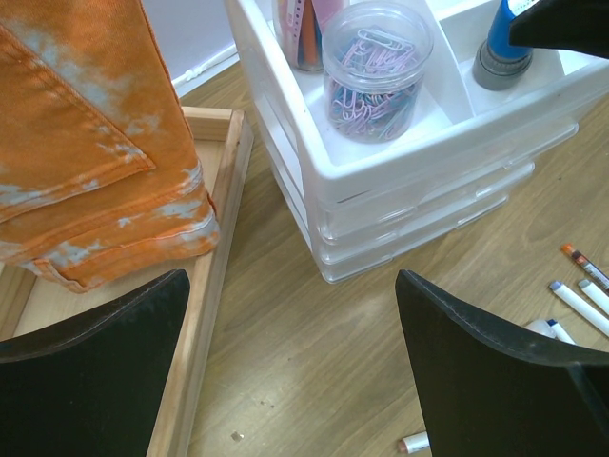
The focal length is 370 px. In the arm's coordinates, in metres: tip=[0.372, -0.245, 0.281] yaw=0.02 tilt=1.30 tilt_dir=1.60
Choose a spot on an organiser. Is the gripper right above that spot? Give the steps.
Organiser: at (354, 194)
Where the gripper would land: (316, 355)
Error right in the picture ≈ 0.031 m
Error up in the picture ≈ 0.067 m
Picture right, in the arm's axes = (cos(yaw), sin(yaw)) = (cos(0.02), sin(0.02)) = (1.000, 0.020)
Picture up, in the arm's axes = (-sin(yaw), cos(yaw)) = (-0.020, 1.000)
Move = error right * picture right + error up * picture up = 0.031 * (1.000, 0.020) + 0.067 * (-0.020, 1.000) = (0.030, 0.068) m
New position = tip + move = (0.372, -0.245) + (0.030, 0.068) = (0.402, -0.177) m
Length of the move = sqrt(0.030^2 + 0.068^2) = 0.074 m
Lined up (within 0.02 m)? 0.074 >= 0.02, so no
